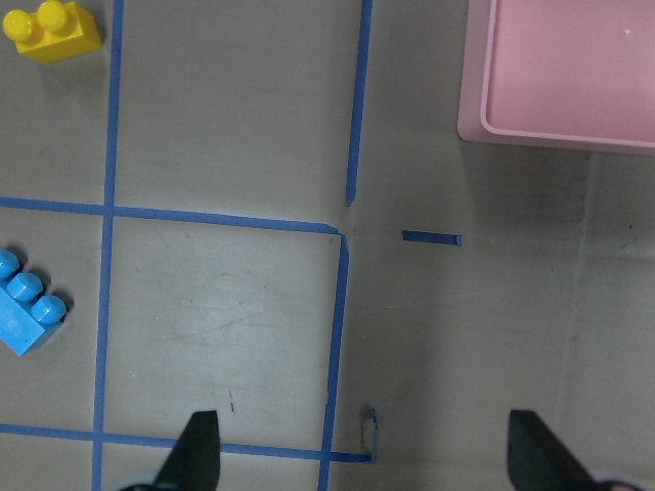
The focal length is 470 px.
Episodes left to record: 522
What's the range from the camera to the blue block at x=26, y=307 in centimetres? 46.1 cm.
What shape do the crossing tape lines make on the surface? They make a grid of roughly rectangular cells.
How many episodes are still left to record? There are 522 episodes left to record.
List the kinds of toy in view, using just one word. Blocks
Need depth of the spot at x=116, y=167 from the camera. (Unit: centimetres) 47.4 cm.
Compute the depth of the spot at x=127, y=383 in camera coordinates. (Unit: centimetres) 49.3 cm.
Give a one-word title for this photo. Workspace
What depth would a depth sensor at the camera report for the yellow block at x=52, y=32 in centimetres? 41.4 cm.
